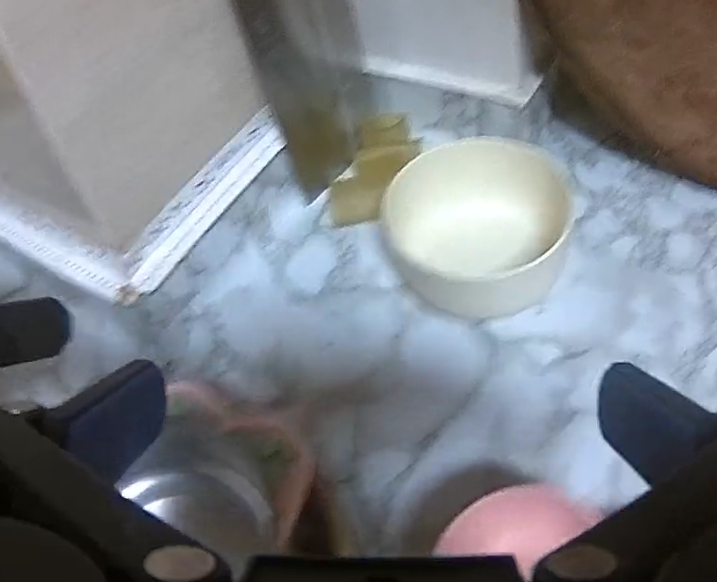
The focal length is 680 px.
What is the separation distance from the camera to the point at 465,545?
276mm

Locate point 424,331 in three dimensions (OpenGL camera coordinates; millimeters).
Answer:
(40, -25, -411)

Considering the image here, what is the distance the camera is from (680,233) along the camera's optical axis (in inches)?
16.40

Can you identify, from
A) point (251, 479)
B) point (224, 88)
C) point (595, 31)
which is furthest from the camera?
point (224, 88)

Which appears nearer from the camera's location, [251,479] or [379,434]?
[251,479]

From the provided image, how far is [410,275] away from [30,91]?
0.23 m

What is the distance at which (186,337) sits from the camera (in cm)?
43.7

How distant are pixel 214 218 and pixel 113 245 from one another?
6.9 centimetres

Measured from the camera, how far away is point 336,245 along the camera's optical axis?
1.532 ft

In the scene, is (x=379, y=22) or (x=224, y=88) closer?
(x=224, y=88)

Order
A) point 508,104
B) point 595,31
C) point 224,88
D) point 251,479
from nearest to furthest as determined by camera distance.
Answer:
1. point 251,479
2. point 595,31
3. point 224,88
4. point 508,104

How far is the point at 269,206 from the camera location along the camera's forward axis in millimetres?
475

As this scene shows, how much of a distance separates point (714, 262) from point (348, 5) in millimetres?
306

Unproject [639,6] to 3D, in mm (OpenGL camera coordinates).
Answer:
(162, 161, -343)

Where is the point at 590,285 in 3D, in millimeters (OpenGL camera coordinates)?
(144, 1, -408)

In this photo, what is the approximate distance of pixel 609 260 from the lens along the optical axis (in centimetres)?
41.6

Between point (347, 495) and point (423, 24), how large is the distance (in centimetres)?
31.4

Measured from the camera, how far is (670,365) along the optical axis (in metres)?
0.36

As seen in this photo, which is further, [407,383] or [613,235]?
[613,235]

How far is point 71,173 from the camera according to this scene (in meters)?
0.34

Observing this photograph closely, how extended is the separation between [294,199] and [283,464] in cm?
24.7

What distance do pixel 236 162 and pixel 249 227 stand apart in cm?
4.7

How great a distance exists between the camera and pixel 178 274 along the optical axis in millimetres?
419
